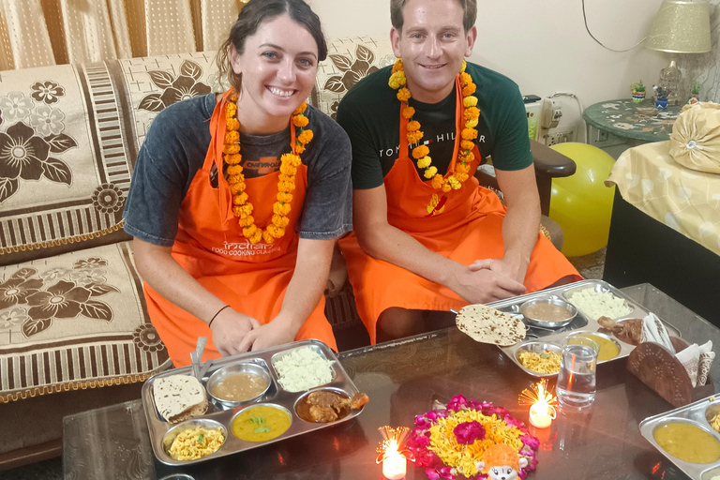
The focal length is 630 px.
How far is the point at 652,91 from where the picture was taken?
12.3ft

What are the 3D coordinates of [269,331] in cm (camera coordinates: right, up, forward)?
(-22, -22, 154)

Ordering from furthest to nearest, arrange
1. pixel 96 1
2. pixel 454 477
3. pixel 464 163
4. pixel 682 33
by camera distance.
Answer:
pixel 682 33, pixel 96 1, pixel 464 163, pixel 454 477

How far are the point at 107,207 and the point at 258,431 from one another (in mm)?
1270

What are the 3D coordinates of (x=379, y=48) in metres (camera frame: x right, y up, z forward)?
(0.08, 0.77, 2.52)

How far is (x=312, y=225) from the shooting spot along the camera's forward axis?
5.61 ft

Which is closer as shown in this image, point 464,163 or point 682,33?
point 464,163

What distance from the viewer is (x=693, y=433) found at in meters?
1.22

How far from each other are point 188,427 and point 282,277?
0.66 metres

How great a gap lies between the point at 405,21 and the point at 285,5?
417 mm

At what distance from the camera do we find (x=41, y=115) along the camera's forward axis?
6.72 ft

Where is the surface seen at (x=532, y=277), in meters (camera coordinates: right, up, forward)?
(0.52, -0.11, 1.90)

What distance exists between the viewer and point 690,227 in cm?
212

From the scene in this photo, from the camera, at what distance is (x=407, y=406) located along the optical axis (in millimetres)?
1333

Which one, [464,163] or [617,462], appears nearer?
[617,462]

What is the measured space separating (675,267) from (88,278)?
201 centimetres

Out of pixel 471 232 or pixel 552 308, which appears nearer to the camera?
pixel 552 308

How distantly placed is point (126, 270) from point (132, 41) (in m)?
1.01

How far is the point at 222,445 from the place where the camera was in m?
1.17

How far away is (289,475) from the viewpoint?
3.77 feet

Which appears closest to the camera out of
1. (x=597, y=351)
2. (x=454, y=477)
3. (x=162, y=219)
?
(x=454, y=477)

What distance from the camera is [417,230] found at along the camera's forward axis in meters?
2.06

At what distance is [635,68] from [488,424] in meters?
3.14
